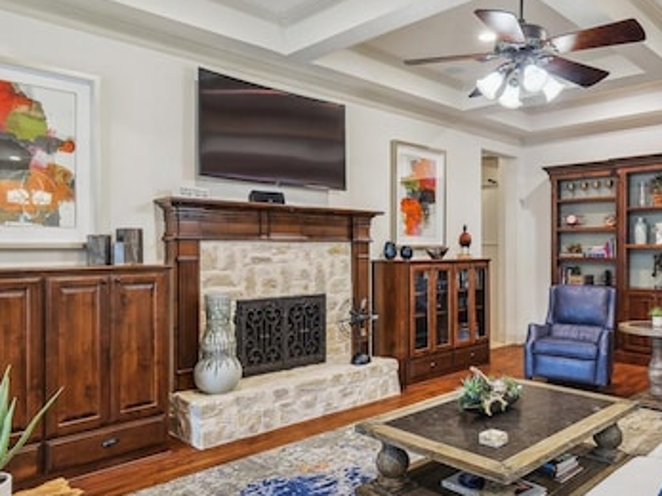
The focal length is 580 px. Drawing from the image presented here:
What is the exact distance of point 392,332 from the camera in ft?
17.7

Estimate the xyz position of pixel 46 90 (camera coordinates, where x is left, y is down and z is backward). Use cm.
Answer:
(172, -98, -392)

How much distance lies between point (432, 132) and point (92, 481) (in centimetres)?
447

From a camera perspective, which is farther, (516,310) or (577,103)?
(516,310)

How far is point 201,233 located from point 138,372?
42.0 inches

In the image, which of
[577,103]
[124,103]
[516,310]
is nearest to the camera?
[124,103]

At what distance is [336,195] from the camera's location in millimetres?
5390

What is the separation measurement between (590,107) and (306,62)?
11.0 ft

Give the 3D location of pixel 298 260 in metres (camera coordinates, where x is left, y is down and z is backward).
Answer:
(0.24, 0.10, -4.92)

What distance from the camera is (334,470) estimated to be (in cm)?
336

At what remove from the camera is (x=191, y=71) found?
180 inches

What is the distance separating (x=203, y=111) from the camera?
14.8 ft

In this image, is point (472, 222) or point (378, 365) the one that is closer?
point (378, 365)

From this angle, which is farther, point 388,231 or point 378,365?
point 388,231

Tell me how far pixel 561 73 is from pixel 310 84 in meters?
2.52

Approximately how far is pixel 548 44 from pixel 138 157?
285 centimetres

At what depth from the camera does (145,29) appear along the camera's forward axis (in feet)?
14.1

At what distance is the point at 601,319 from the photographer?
4.86 metres

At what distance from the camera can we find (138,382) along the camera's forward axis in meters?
3.81

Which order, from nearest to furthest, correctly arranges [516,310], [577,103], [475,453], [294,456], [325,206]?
1. [475,453]
2. [294,456]
3. [325,206]
4. [577,103]
5. [516,310]

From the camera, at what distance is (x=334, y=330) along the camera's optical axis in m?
5.13

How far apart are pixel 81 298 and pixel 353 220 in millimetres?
2371

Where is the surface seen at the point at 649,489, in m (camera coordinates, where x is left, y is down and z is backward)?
(-1.10, 0.83, -1.85)
